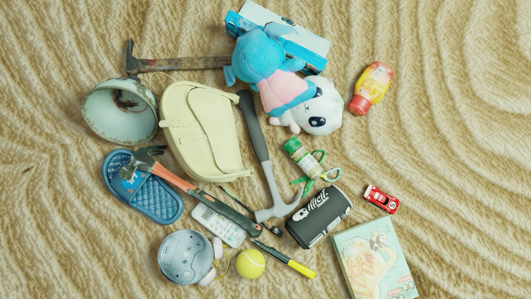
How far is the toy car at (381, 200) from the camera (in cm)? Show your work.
Opposite edges: (366, 189), (397, 207)
Real size: about 8.5 cm
Size in pixels = sqrt((397 - 366)^2 + (207 - 189)^2) = 36 px
Focal length: about 380 px
Distance = focal length * real size / size in pixels = 380 * 8.5 / 36 = 89.7 cm
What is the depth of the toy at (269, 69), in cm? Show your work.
Opposite edges: (251, 30), (279, 116)
Real size: about 19.5 cm
Size in pixels = sqrt((279 - 251)^2 + (116 - 30)^2) = 90 px
Distance = focal length * real size / size in pixels = 380 * 19.5 / 90 = 82.3 cm
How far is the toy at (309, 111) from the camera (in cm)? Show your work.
Opposite edges: (269, 118), (342, 118)
Real size: about 17.0 cm
Size in pixels = 342 - 269 = 73 px
Distance = focal length * real size / size in pixels = 380 * 17.0 / 73 = 88.5 cm
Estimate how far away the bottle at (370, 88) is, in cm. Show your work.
Opposite edges: (386, 64), (353, 114)
Real size: about 14.3 cm
Size in pixels = sqrt((386 - 353)^2 + (114 - 64)^2) = 60 px
Distance = focal length * real size / size in pixels = 380 * 14.3 / 60 = 90.6 cm
